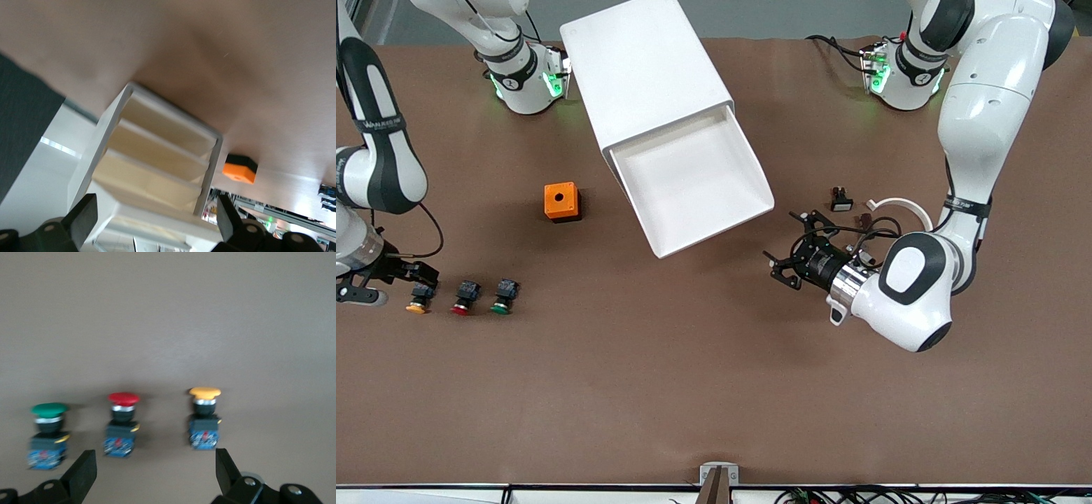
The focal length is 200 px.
From the end effector fingertips to the yellow button at (205, 417) it is 5 inches.
